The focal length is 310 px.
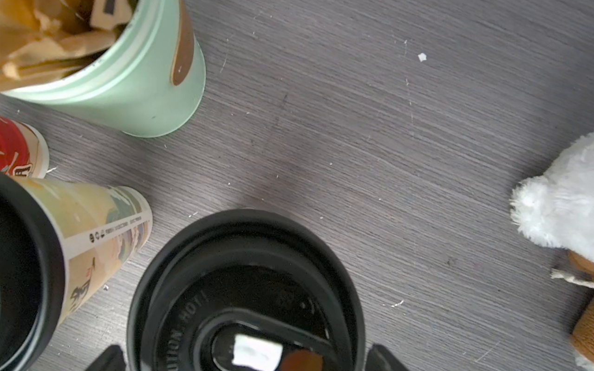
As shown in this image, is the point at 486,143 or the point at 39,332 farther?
the point at 486,143

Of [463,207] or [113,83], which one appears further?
[463,207]

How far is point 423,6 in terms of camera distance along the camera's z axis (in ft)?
1.010

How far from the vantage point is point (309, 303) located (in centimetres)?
10.6

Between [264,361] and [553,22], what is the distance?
38.3 centimetres

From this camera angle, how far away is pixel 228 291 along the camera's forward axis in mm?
102

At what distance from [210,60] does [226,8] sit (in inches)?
1.88

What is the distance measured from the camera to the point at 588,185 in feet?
0.862

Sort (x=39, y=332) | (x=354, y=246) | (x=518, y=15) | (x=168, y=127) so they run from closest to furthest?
(x=39, y=332) → (x=168, y=127) → (x=354, y=246) → (x=518, y=15)

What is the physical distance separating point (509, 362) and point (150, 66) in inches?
14.98

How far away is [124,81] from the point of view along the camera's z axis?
0.137 m

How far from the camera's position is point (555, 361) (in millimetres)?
329

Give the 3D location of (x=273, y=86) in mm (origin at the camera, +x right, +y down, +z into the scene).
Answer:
(-24, -85, 287)

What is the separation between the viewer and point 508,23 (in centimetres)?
32.0

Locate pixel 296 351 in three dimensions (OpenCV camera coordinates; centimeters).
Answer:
(-0.1, 5.2, 10.6)

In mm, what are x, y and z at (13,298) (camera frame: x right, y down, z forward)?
(-98, 37, 95)

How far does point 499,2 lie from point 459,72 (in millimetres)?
71

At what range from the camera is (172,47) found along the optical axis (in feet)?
0.542

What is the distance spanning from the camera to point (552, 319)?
32.8 cm

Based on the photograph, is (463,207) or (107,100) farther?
(463,207)

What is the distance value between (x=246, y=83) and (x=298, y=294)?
0.220 m

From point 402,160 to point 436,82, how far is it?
0.074m

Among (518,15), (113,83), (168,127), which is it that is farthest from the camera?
(518,15)
